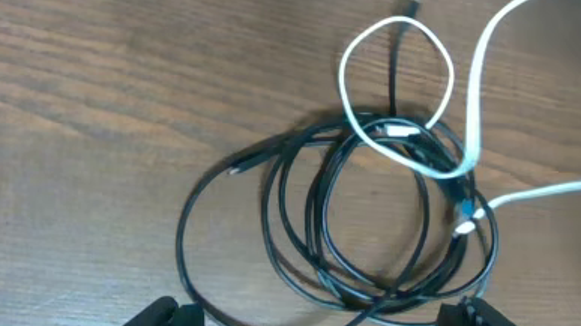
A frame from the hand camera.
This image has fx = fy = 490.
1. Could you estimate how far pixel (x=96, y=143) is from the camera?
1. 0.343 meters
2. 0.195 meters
1
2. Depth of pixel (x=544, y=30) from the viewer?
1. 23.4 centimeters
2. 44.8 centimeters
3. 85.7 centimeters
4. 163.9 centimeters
2
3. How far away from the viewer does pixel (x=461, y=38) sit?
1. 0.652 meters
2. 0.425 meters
2
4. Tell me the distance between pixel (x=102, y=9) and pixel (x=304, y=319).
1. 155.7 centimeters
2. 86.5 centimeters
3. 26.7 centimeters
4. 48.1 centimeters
3
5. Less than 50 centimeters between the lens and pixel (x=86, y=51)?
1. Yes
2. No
1
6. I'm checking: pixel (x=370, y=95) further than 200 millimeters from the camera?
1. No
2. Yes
2
